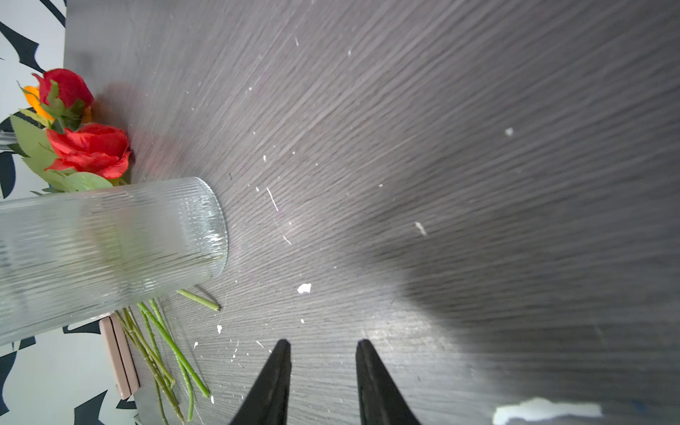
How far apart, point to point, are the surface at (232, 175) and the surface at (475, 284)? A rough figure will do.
About 16 cm
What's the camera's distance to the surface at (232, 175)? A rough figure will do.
About 17 cm
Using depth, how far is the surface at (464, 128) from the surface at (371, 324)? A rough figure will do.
About 9 cm
